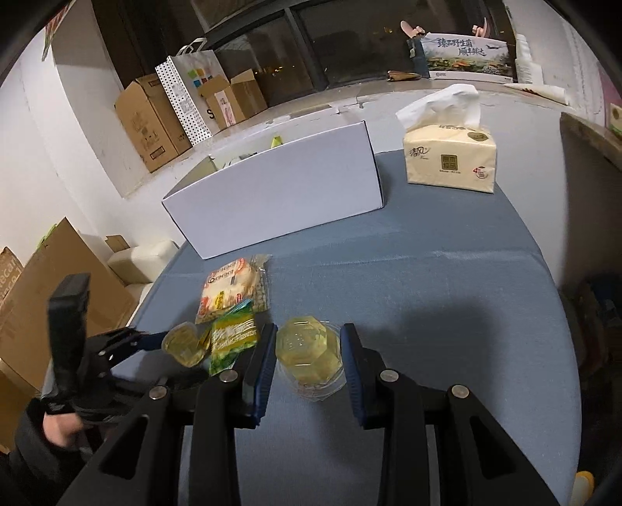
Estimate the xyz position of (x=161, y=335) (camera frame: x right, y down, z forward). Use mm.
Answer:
(-161, 73, 223)

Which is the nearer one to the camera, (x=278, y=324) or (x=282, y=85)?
(x=278, y=324)

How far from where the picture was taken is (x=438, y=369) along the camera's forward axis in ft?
0.47

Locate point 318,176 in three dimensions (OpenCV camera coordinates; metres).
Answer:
(0.014, -0.110, 0.267)

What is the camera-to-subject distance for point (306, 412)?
158 mm

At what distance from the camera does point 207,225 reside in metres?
0.31

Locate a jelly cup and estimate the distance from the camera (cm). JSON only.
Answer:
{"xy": [306, 350], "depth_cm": 11.4}

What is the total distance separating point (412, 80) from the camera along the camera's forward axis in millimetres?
476

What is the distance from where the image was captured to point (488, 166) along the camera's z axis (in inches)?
8.63

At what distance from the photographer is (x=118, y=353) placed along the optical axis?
17.9 centimetres

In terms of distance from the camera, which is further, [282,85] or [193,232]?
[282,85]

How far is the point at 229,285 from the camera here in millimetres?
260

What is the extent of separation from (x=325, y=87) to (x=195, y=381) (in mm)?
1031

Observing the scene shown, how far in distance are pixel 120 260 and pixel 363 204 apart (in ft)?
3.83

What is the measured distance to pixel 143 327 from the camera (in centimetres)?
29.9

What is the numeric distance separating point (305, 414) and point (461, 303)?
0.511 ft

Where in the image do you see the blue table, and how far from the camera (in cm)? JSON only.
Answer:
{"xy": [446, 280], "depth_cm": 19.3}

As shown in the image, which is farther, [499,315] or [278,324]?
[278,324]

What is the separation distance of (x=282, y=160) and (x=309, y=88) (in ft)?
2.70
